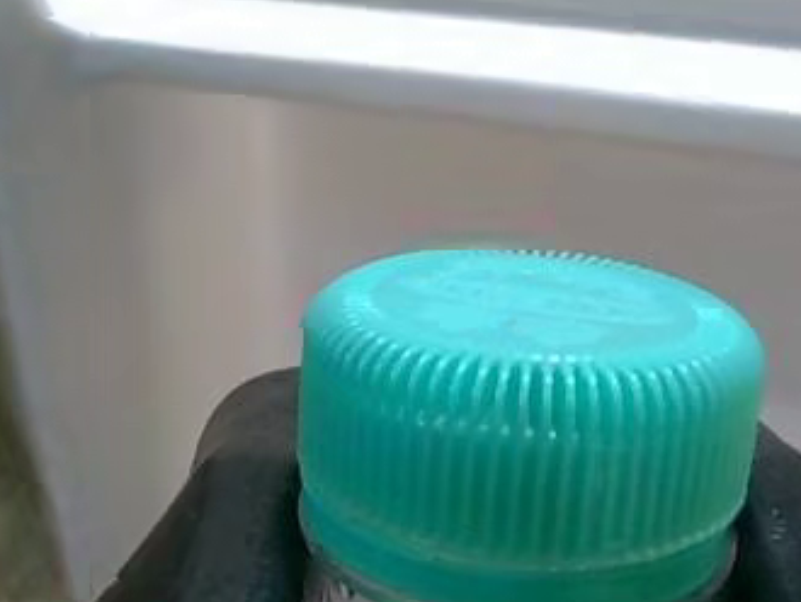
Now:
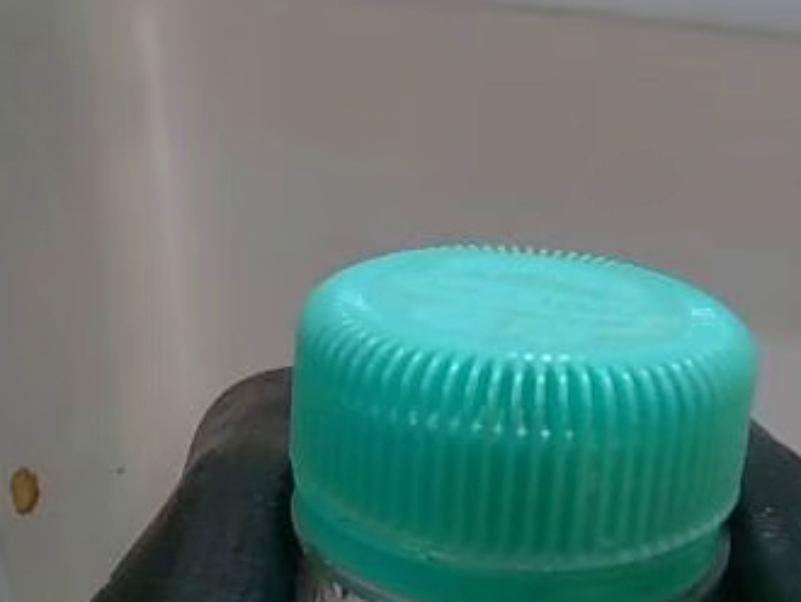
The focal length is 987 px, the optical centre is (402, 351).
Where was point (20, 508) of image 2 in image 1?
hidden
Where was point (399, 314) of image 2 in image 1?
moved
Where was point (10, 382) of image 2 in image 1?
[151, 477]
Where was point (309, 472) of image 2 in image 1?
on the gripper
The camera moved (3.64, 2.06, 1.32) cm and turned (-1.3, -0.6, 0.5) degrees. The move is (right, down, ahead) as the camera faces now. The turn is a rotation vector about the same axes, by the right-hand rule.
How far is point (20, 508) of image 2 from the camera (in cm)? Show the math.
In image 1: hidden, so can't triangulate
Depth by eye ≈ 26.7 cm
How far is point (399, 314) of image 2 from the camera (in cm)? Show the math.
In image 1: it moved, so can't triangulate
Depth by eye ≈ 6.7 cm
